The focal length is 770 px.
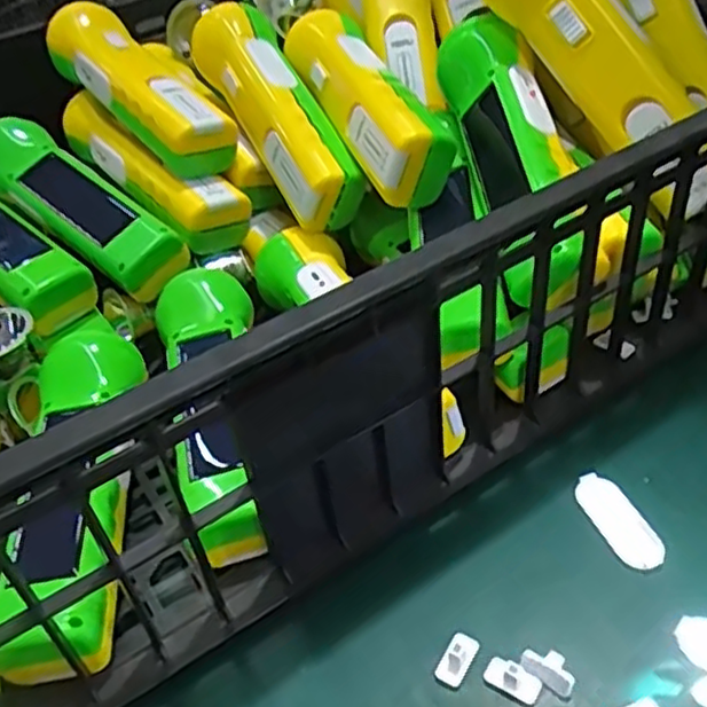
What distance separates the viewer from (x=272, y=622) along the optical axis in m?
0.31

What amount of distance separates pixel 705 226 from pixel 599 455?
0.410 feet

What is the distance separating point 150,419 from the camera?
0.23 meters

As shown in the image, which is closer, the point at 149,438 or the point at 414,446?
the point at 149,438

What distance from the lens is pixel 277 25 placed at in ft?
1.70

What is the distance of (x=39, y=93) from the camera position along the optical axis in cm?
61.3

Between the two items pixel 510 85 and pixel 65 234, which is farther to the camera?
pixel 65 234

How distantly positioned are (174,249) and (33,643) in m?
0.22

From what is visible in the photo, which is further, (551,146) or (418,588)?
(551,146)

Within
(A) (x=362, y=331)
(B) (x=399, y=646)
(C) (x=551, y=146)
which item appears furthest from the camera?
(C) (x=551, y=146)

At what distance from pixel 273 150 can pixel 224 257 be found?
0.225 feet

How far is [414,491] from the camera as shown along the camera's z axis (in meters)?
0.34

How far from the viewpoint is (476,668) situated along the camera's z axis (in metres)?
0.29

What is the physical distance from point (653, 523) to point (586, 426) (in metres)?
0.06

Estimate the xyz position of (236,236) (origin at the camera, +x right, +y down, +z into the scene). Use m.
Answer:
(-0.070, -0.070, 0.458)

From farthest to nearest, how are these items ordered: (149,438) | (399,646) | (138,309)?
(138,309), (399,646), (149,438)

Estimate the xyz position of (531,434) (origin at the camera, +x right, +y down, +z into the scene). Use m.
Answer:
(0.086, 0.039, 0.373)

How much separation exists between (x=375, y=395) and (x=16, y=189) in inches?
11.11

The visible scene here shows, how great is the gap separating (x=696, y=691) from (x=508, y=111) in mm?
270

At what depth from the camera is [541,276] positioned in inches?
12.66

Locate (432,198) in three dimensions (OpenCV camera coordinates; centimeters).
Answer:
(4.2, -8.1, 40.6)

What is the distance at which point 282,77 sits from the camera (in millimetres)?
464

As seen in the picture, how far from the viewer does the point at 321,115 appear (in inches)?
17.48
